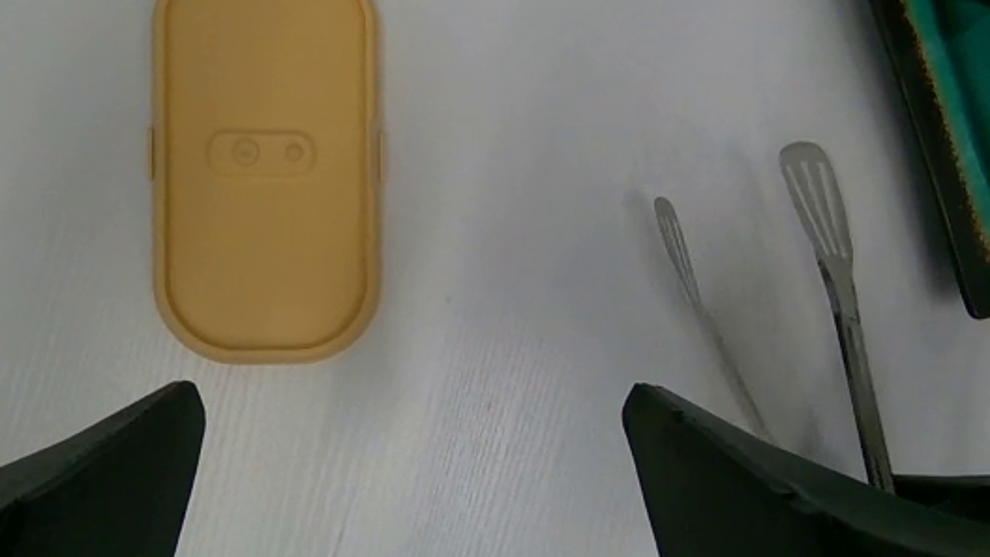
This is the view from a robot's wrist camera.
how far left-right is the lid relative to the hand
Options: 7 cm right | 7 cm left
7 cm left
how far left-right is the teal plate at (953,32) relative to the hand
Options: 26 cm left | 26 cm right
26 cm right
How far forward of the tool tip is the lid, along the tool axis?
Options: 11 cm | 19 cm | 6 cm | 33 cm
19 cm
